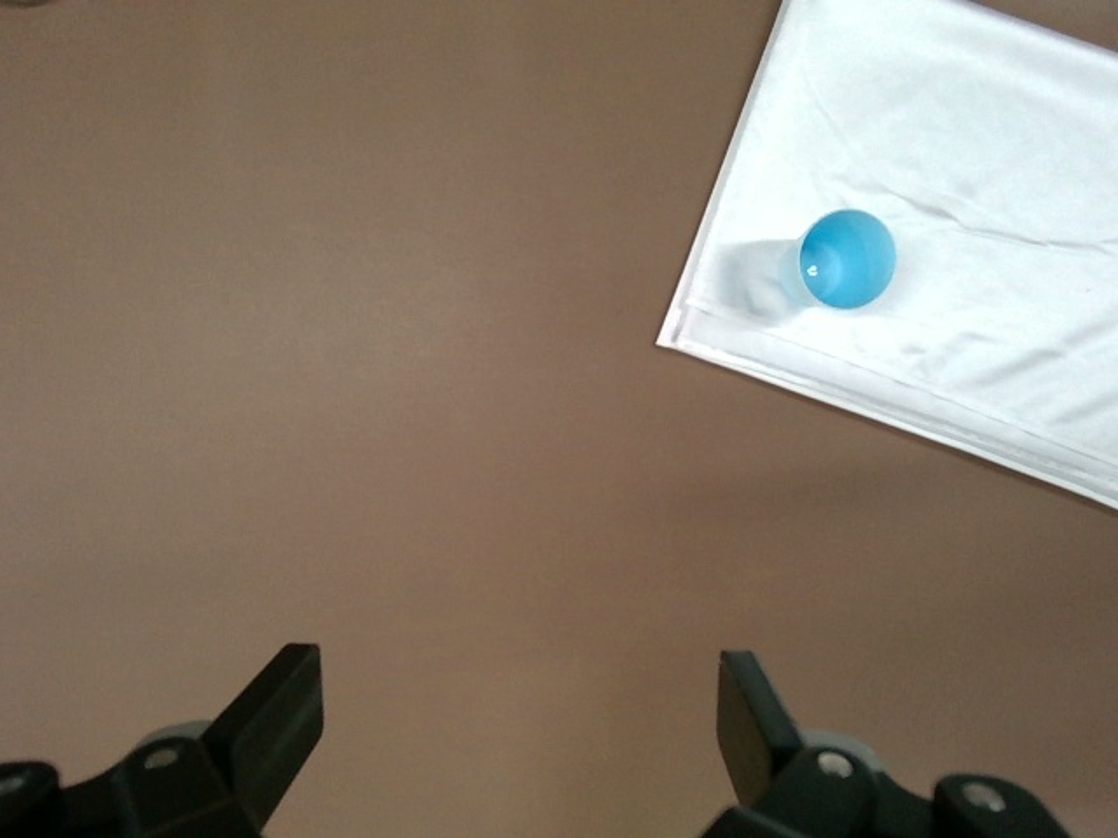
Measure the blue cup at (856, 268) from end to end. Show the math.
Physical size ≈ 7.5 cm
Opposite edges: (813, 225), (880, 292)
Apparent size = sqrt((880 - 813)^2 + (292 - 225)^2) = 95 px
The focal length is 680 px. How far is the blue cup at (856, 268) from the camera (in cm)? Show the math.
Depth = focal length * physical size / apparent size = 680 * 7.5 / 95 = 53.7 cm
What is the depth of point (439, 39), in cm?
58.2
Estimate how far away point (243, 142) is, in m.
0.595
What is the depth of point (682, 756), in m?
0.651
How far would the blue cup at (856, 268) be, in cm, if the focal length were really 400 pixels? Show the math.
Depth = focal length * physical size / apparent size = 400 * 7.5 / 95 = 31.6 cm
